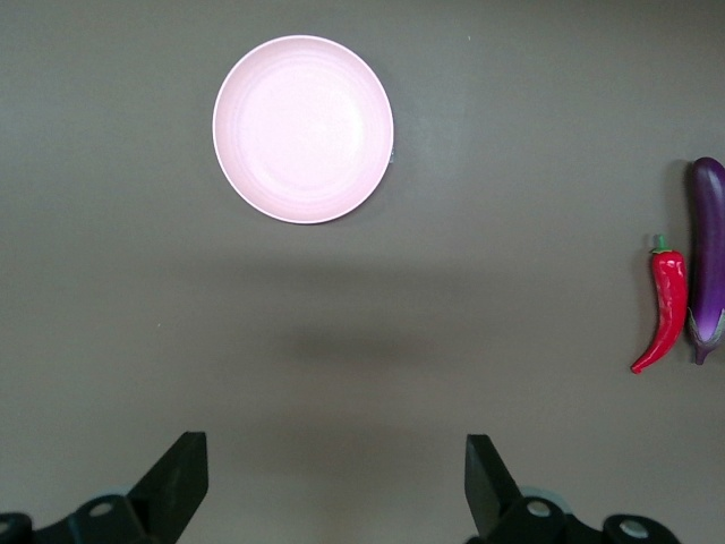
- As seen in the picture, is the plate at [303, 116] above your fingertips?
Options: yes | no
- yes
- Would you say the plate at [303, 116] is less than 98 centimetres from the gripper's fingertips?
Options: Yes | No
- Yes
